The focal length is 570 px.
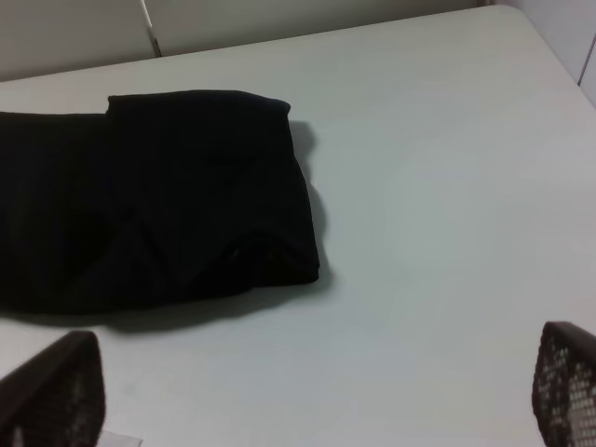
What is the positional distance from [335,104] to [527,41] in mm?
233

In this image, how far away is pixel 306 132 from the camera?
57.1 centimetres

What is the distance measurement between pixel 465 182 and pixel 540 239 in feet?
0.274

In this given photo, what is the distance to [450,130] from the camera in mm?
553

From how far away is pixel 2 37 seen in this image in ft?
2.152

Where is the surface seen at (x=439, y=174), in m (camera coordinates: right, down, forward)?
(0.126, -0.045, 0.516)

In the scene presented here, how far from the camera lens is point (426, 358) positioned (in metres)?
0.403

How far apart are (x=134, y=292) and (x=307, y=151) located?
0.731 ft

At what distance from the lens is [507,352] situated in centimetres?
39.9

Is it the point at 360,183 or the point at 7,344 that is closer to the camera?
the point at 7,344

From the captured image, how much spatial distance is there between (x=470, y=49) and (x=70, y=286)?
1.583 ft

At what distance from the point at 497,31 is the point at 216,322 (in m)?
0.468

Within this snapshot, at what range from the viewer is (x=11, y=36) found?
656mm

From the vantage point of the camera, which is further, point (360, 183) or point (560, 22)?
point (560, 22)

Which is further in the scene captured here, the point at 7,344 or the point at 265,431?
the point at 7,344

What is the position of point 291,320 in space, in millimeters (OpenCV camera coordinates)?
(-6, 74, 432)

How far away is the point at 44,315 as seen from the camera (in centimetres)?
45.5

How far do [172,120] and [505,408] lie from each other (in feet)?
1.123

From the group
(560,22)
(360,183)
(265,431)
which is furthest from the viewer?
(560,22)

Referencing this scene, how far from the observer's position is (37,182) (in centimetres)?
46.0

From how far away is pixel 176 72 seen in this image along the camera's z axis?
26.02 inches

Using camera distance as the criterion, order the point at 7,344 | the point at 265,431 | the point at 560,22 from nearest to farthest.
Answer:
the point at 265,431, the point at 7,344, the point at 560,22

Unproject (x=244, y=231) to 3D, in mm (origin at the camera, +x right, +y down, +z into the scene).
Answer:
(-40, 5, 412)
